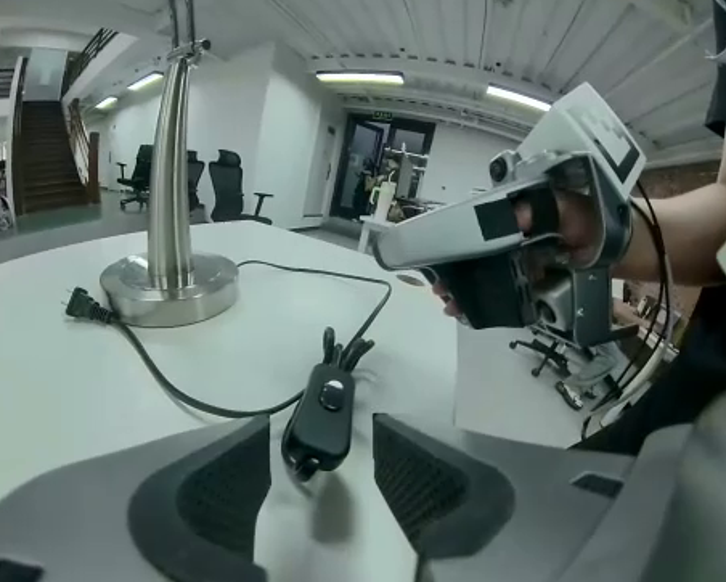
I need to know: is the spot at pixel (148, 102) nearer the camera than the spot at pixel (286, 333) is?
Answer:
No.
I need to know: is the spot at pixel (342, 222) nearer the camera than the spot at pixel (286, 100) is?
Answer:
No.
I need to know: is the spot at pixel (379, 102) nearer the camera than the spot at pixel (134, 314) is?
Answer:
No.
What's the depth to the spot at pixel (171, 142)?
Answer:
0.15 m.
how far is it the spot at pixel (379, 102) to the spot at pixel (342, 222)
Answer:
2.38 m.
